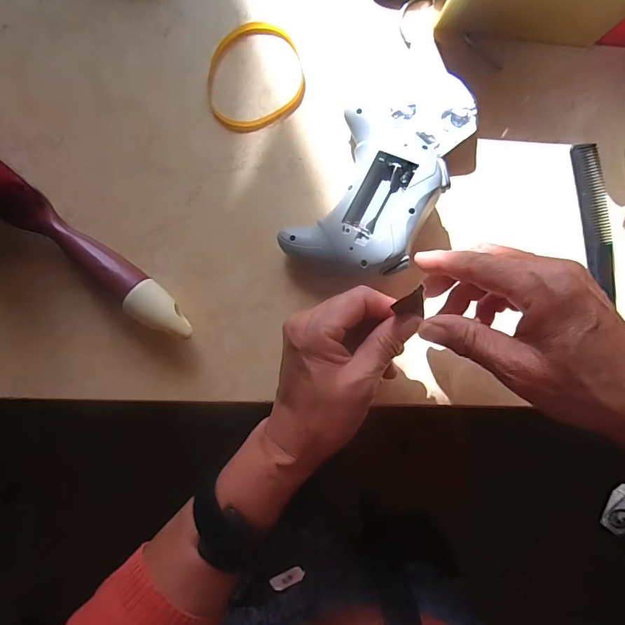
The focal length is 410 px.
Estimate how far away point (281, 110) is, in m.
0.328
